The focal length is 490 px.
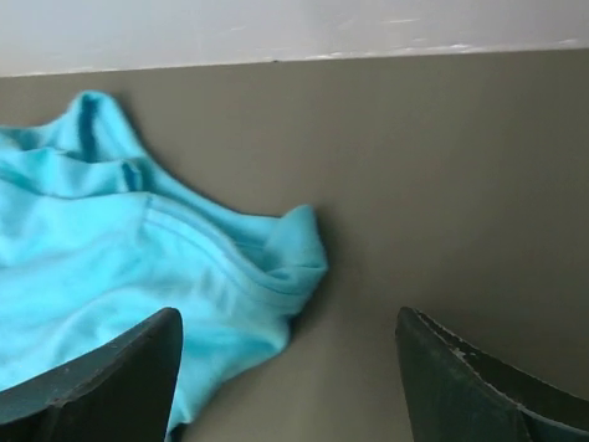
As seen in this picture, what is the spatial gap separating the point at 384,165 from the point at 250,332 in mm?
74

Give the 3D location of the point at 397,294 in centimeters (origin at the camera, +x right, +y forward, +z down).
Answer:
(3.3, 15.3, 2.4)

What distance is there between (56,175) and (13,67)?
14.8cm

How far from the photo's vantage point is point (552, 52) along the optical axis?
0.140m

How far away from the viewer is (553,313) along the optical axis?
0.411 feet

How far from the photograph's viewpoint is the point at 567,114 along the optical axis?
13.4cm

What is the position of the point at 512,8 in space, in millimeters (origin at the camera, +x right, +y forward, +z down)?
(61, 139, -60)

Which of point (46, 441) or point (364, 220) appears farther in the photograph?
point (364, 220)

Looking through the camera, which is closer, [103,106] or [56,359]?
[56,359]

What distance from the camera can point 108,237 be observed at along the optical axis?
0.231 metres

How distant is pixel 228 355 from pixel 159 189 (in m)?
0.092

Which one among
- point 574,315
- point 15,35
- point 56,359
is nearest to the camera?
point 574,315

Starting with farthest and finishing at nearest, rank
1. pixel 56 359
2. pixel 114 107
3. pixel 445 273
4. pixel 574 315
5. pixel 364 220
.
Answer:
pixel 114 107, pixel 56 359, pixel 364 220, pixel 445 273, pixel 574 315

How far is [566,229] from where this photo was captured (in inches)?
5.03

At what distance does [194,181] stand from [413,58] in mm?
109

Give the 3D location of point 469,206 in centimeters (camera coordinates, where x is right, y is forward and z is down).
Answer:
(5.2, 14.5, -0.4)

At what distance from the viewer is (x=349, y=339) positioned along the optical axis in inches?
6.28

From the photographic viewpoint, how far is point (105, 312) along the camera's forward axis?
0.698 ft

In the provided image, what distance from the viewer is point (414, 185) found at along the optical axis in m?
0.158

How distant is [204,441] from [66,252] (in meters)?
0.130

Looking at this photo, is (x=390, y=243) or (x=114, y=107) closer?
(x=390, y=243)

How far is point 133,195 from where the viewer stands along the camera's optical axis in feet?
0.734

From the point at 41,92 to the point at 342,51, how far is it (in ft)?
0.815
